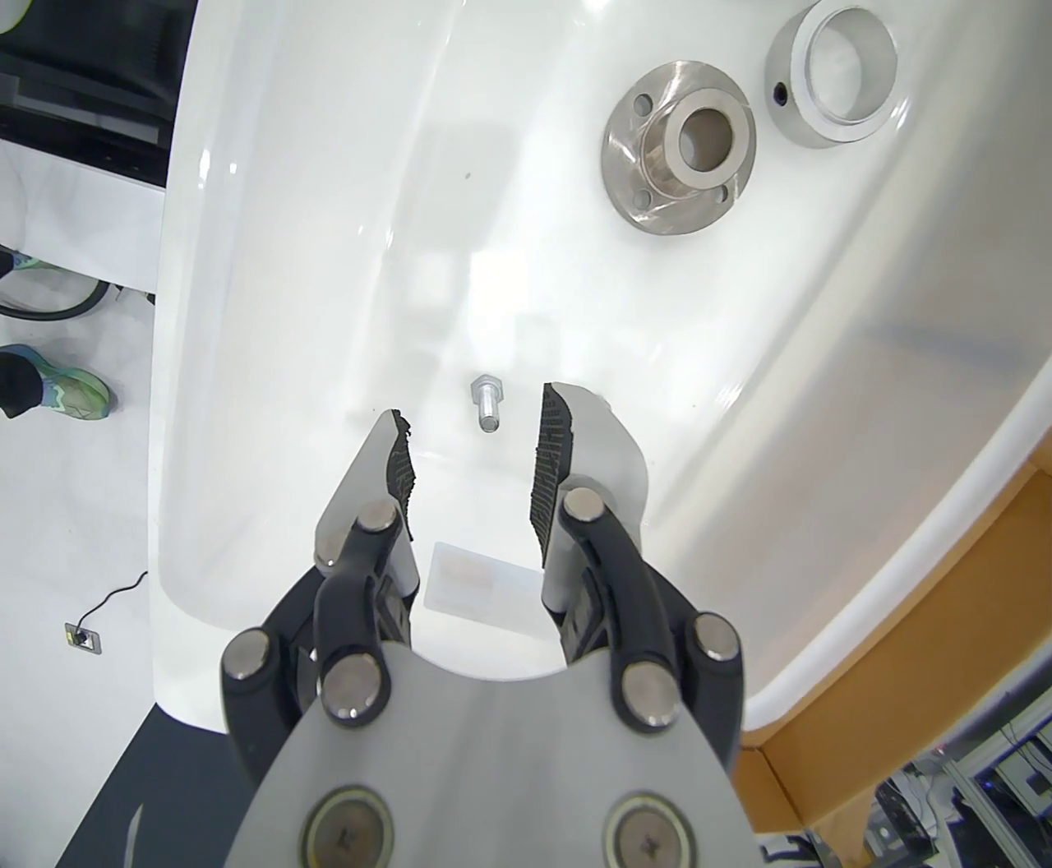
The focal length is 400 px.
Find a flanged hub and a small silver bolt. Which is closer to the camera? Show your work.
Flanged hub: at (680, 159), depth ≈ 12.4 cm
Small silver bolt: at (485, 404), depth ≈ 16.9 cm
Comparison: 12.4 < 16.9
Answer: flanged hub
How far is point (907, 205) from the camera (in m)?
0.15
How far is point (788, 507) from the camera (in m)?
0.15
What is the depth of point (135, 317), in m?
0.81
